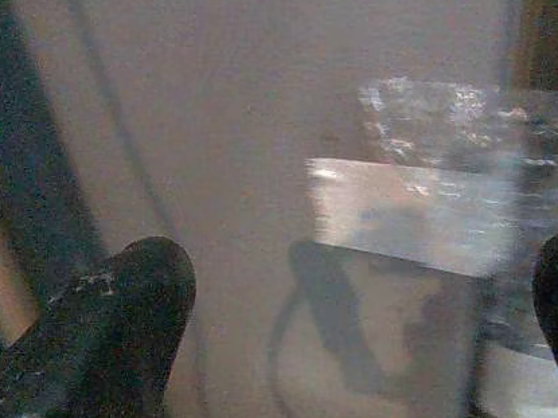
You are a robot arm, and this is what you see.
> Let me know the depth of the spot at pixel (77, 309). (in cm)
Approx. 7.2 cm
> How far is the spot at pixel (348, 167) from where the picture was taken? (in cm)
Approx. 17.1 cm
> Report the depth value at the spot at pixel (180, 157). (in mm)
Approx. 218 mm
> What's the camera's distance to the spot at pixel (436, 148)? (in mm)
Approx. 150 mm
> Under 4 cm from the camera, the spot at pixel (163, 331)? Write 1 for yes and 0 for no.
0
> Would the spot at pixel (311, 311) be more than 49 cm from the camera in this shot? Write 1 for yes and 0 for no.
0
